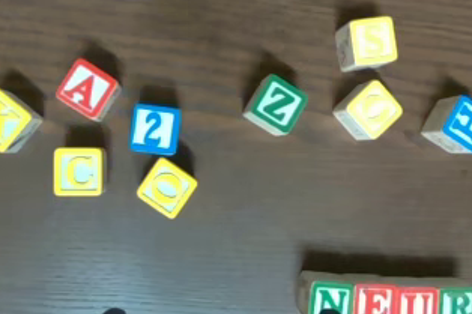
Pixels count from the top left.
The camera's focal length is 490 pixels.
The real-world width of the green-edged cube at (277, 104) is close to 3.3 centimetres.
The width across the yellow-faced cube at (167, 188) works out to 3.0 centimetres.
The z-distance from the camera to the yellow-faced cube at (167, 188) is 31.4 centimetres.
